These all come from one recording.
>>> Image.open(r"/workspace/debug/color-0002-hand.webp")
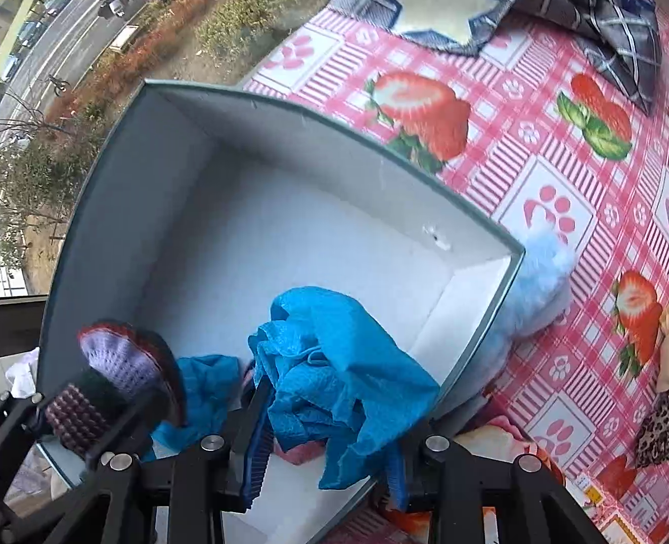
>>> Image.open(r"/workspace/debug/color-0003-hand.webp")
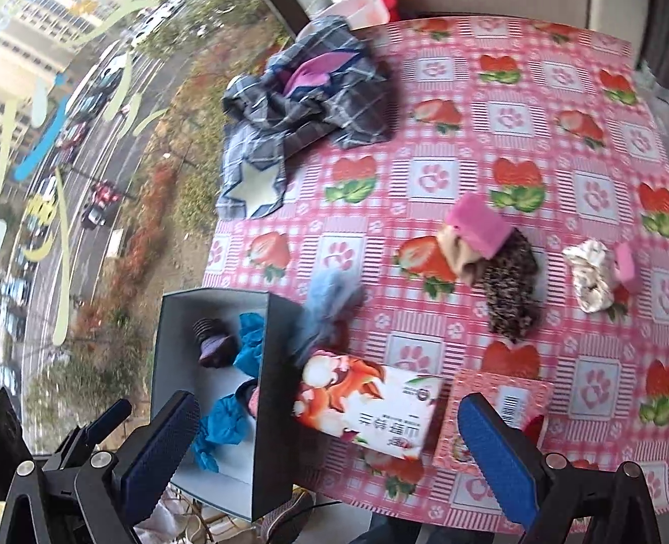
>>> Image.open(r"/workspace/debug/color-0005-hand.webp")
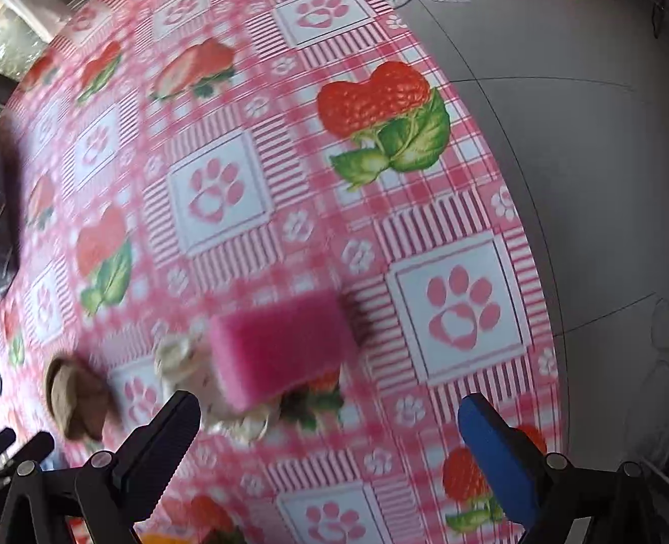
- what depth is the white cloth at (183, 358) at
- Its depth is about 0.138 m.
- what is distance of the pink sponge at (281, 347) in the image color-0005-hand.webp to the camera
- I'd say 0.139 m.
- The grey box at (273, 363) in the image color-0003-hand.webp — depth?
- I'd estimate 0.344 m.
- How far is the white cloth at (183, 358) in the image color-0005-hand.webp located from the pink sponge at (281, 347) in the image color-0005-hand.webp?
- roughly 0.052 m
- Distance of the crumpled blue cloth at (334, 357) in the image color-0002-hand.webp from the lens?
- Its depth is about 0.079 m.
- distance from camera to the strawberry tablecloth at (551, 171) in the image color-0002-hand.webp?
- That's 0.183 m.
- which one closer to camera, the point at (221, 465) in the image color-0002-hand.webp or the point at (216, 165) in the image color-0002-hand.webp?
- Closer: the point at (221, 465) in the image color-0002-hand.webp
